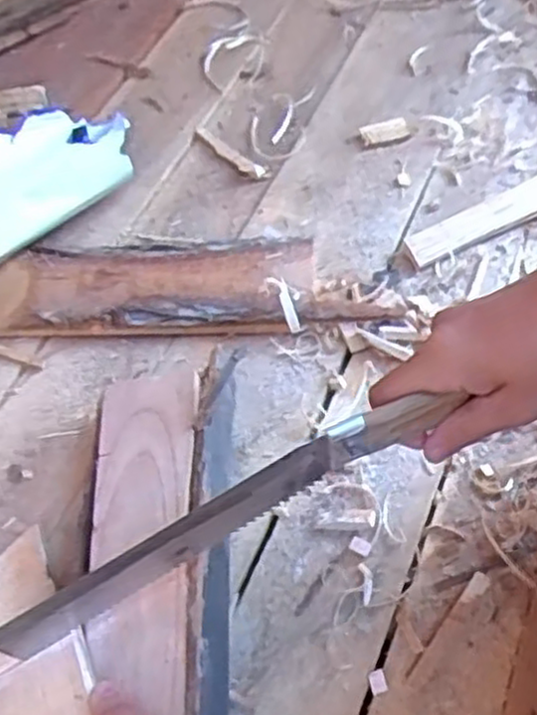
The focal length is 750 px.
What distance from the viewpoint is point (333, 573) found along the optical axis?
17.42 inches

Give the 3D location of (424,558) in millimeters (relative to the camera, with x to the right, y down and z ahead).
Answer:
(97, 126, 449)

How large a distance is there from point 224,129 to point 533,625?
499mm

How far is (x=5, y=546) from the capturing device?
47.3 cm

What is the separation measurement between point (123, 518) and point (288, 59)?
524 mm

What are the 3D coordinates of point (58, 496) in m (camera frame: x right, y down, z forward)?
(-0.135, 0.092, 0.492)

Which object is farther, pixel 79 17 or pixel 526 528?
pixel 79 17

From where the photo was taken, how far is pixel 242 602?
17.22 inches

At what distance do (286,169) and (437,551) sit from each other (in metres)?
0.36

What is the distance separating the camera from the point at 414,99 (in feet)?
2.35

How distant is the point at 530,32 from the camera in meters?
0.76

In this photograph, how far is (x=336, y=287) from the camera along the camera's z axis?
579 mm

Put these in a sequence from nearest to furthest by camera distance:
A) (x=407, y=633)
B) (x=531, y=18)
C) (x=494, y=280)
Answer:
(x=407, y=633) < (x=494, y=280) < (x=531, y=18)

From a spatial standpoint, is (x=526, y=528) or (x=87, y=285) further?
(x=87, y=285)

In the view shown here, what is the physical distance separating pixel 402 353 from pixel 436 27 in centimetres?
41.6

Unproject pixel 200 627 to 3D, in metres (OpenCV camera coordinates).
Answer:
(-0.033, 0.134, 0.361)

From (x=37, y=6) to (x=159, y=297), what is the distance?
394 mm

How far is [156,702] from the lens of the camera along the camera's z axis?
350 millimetres

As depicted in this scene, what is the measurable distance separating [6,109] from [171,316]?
0.29m

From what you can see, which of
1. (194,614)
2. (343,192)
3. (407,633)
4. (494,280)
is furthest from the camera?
(343,192)

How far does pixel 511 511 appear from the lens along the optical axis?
461 mm

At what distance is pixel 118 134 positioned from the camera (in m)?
0.66

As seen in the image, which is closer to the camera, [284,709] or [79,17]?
[284,709]
